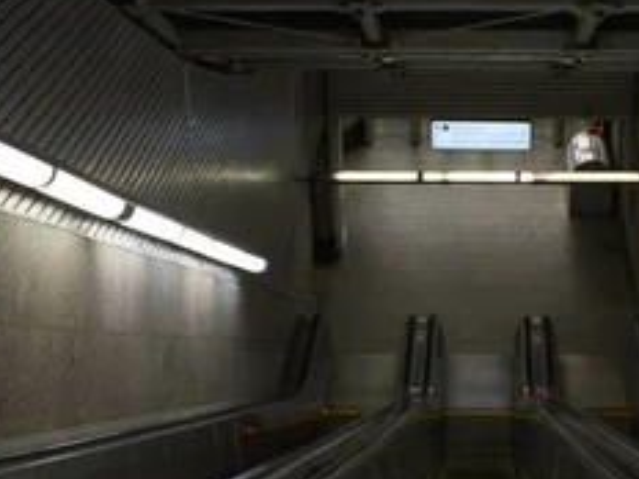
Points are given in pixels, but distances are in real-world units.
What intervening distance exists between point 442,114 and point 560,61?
6.61 metres

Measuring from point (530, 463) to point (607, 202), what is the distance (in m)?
10.6

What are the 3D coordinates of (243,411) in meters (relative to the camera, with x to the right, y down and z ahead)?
(-0.80, 1.91, 11.55)

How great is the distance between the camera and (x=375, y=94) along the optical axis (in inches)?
669

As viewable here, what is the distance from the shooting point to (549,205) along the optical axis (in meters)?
20.7

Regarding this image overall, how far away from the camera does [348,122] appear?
22199mm

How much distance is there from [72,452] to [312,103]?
35.3 ft

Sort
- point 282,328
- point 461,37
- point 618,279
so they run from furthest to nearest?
point 618,279 > point 282,328 > point 461,37

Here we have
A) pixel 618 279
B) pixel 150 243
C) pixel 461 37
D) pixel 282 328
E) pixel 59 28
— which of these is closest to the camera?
pixel 59 28

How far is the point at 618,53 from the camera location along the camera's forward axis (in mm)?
8230

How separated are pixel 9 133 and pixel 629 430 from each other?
11.3m

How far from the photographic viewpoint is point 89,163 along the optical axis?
7.60m

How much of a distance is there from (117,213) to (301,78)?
8.27 m

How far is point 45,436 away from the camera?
7.48 m

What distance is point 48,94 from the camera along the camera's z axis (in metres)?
6.80

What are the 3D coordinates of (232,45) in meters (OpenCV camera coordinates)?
(-0.70, -1.62, 8.75)

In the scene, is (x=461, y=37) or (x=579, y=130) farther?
(x=579, y=130)

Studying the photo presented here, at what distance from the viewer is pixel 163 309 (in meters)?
10.1

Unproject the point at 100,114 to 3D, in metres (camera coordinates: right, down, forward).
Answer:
(-1.54, -0.90, 7.70)

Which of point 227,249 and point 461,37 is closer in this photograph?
point 461,37

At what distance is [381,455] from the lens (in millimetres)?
6778

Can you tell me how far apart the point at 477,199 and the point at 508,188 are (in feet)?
2.20
